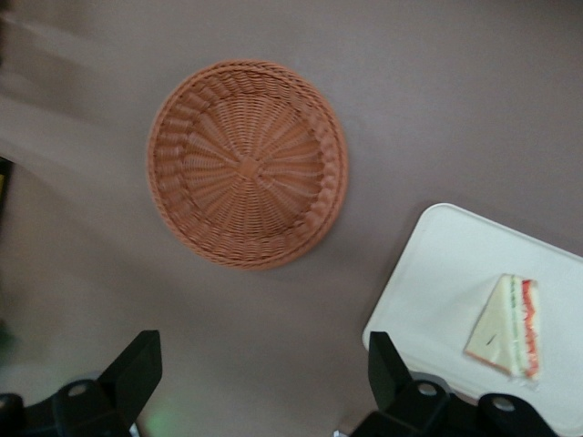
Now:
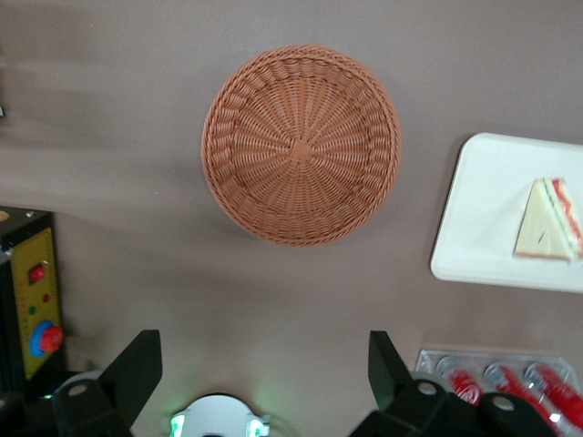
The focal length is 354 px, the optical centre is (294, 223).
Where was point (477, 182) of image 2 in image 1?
[434, 256]
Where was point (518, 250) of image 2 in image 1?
[468, 349]
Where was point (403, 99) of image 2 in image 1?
[368, 145]
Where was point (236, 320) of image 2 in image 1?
[149, 324]
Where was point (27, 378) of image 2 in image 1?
out of view
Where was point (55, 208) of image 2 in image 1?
[15, 160]
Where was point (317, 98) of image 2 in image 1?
[277, 120]
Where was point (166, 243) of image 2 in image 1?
[104, 223]
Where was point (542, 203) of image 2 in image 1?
[502, 301]
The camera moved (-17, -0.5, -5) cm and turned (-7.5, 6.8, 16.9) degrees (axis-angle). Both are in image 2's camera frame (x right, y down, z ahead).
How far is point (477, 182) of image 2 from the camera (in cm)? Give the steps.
Match in image 1: (434, 256)
Lens distortion: small
Without the rotation = (434, 256) rotated by (7.5, -6.8, -16.9) degrees = (385, 175)
Shift in x = 385 − 477 = -92 px
Pixels from centre = 385 − 294 = 91 px
Depth = (focal length × move right − pixels from centre × move ahead) / shift = (354 × (-17) − 91 × (-5)) / (-92) = (-6018 − (-455)) / (-92) = -5563 / (-92) = 60.5 cm
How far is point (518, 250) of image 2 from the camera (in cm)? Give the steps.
Match in image 1: (468, 349)
Lens distortion: small
Without the rotation = (468, 349) rotated by (7.5, -6.8, -16.9) degrees = (435, 249)
Shift in x = 435 − 518 = -83 px
Pixels from centre = 435 − 294 = 141 px
Depth = (focal length × move right − pixels from centre × move ahead) / shift = (354 × (-17) − 141 × (-5)) / (-83) = (-6018 − (-705)) / (-83) = -5313 / (-83) = 64.0 cm
